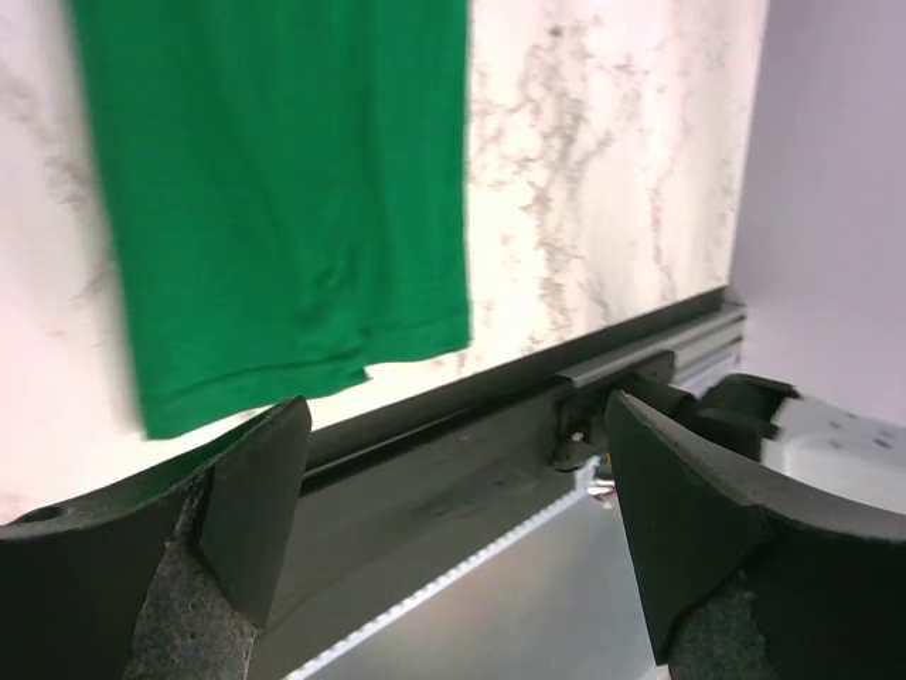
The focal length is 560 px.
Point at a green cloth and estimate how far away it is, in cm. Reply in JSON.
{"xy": [278, 138], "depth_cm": 25.3}
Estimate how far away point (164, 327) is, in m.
0.239
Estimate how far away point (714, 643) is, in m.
0.086
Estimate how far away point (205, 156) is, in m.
0.234
